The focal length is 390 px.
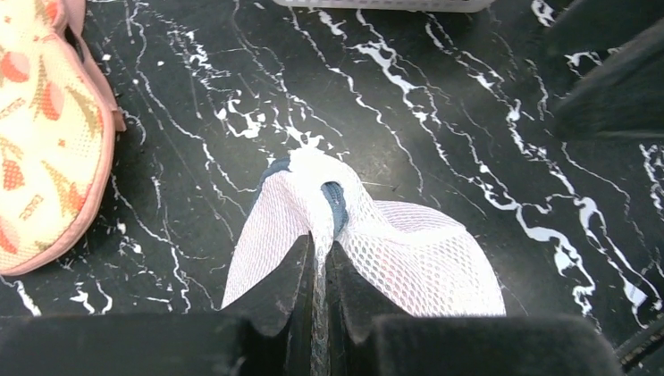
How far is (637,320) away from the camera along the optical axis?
0.305 metres

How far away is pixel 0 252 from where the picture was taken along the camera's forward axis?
0.274m

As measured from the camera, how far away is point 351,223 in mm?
153

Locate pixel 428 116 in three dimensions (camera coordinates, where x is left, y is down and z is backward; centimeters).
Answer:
(-8.3, -6.1, -33.5)

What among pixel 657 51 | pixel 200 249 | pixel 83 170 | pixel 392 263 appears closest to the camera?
pixel 657 51

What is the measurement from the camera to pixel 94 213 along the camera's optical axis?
272mm

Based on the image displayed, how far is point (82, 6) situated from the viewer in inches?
13.54

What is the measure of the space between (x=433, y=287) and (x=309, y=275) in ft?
0.259

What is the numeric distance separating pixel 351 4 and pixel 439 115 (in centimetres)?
12.2

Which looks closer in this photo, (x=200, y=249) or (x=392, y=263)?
(x=392, y=263)

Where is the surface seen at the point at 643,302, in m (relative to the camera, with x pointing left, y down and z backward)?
(-0.251, 0.092, -0.308)

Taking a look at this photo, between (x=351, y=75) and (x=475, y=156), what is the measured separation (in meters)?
0.127

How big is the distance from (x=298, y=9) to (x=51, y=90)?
8.23 inches

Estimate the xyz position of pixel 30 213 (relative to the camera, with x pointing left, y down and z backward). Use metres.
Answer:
(0.213, 0.018, -0.266)

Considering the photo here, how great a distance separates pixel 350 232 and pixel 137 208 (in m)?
0.230

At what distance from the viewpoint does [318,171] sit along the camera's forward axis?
154 millimetres

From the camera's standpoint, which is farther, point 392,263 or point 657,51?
point 392,263

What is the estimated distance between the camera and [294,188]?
15.4 cm

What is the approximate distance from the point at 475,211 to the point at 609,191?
0.383ft

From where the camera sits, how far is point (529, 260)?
0.312 m

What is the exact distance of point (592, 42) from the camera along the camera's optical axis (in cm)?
18.7

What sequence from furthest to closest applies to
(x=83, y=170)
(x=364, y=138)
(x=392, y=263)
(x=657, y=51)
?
(x=364, y=138), (x=83, y=170), (x=392, y=263), (x=657, y=51)

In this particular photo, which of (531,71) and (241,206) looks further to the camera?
(531,71)
